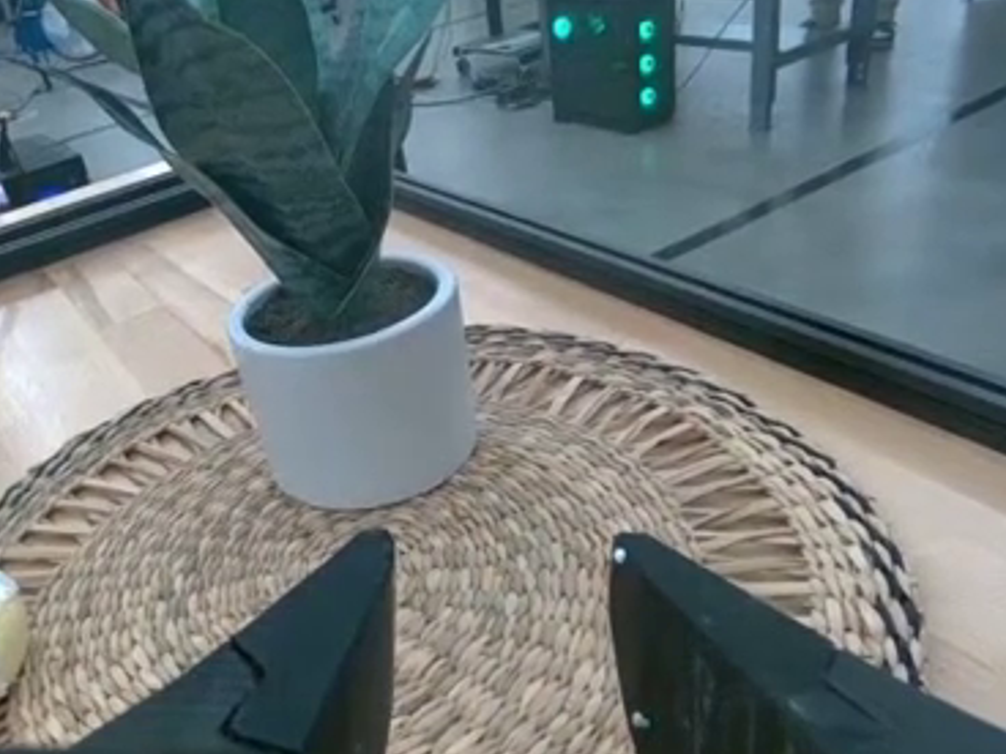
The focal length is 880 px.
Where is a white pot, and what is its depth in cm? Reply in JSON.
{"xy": [362, 402], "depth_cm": 33.9}
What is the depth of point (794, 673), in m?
0.071
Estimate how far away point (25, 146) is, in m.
3.060
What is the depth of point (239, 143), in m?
0.280
